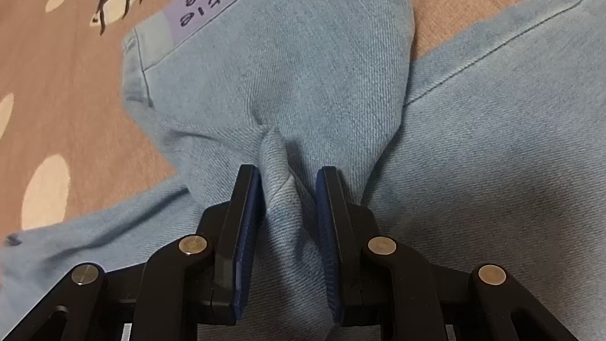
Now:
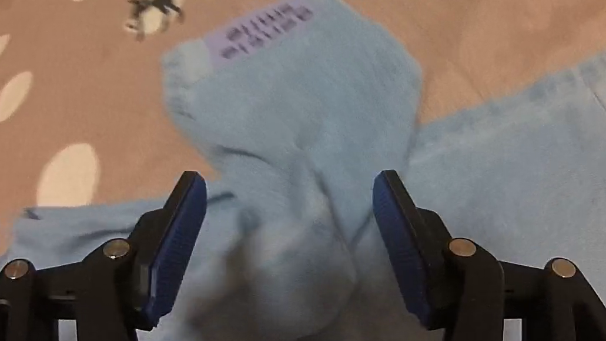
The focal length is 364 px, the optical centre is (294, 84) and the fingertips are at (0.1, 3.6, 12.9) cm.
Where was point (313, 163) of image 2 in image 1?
[283, 132]
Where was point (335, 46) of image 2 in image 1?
out of view
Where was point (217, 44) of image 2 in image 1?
[175, 14]
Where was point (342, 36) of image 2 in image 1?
out of view
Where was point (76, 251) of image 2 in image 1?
[51, 275]
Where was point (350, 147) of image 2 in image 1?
[325, 102]
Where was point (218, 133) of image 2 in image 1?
[174, 116]
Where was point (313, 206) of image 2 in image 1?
[276, 190]
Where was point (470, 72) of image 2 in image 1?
out of view
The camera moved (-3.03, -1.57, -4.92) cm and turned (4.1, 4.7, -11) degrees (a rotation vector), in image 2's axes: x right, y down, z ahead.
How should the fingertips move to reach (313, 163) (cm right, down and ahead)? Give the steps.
In image 1: (283, 132)
Lens distortion: small
Without the rotation = (283, 132) rotated by (-4.1, -4.7, 11) degrees = (241, 153)
Shift in x = 241 - 313 = -72 px
Pixels from centre = 241 - 294 = -53 px
Depth = (focal length * move right - pixels from centre * move ahead) / shift = (364 * (-3.03) - (-53) * (-4.92)) / (-72) = (-1102.92 - 260.76) / (-72) = -1363.68 / (-72) = 18.9 cm
Right of the camera = (x - centre x) * depth / focal length = (313 - 294) * 18.9 / 364 = 1.0 cm
Down from the camera = (y - centre y) * depth / focal length = (163 - 84) * 18.9 / 364 = 4.1 cm
From the fingertips = (right, down, depth) - fingertips = (1.0, 4.1, 18.9) - (0.1, 3.6, 12.9) = (0.9, 0.5, 6.0) cm
Would closing now pinch that exact spot? no
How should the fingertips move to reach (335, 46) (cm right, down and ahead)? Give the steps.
In image 1: out of view, so can't triangulate
Depth by eye: about 24.2 cm
Right of the camera = (x - centre x) * depth / focal length = (335 - 294) * 24.2 / 364 = 2.7 cm
Down from the camera = (y - centre y) * depth / focal length = (46 - 84) * 24.2 / 364 = -2.5 cm
From the fingertips = (right, down, depth) - fingertips = (2.7, -2.5, 24.2) - (0.1, 3.6, 12.9) = (2.6, -6.1, 11.3) cm
Would closing now pinch that exact spot? no
